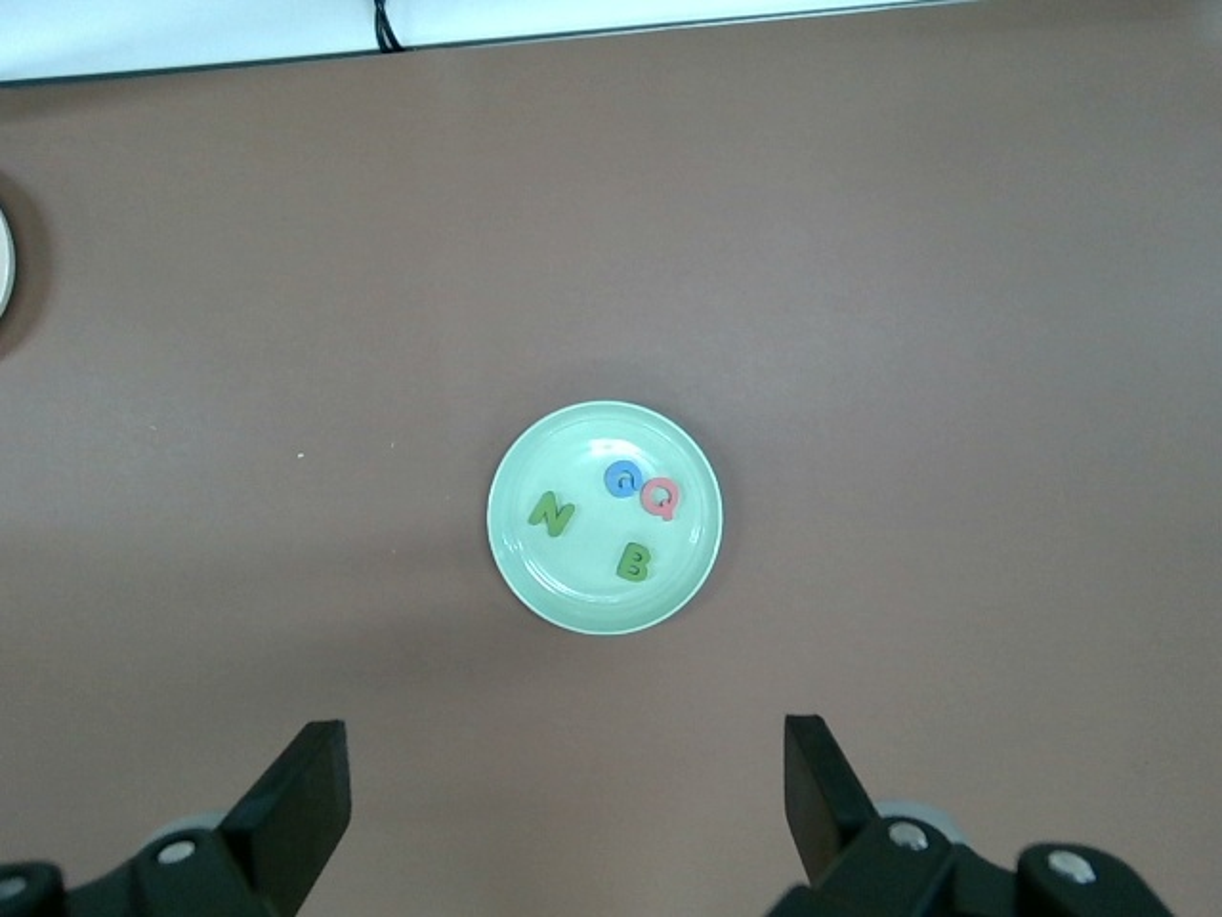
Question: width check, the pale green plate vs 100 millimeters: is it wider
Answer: yes

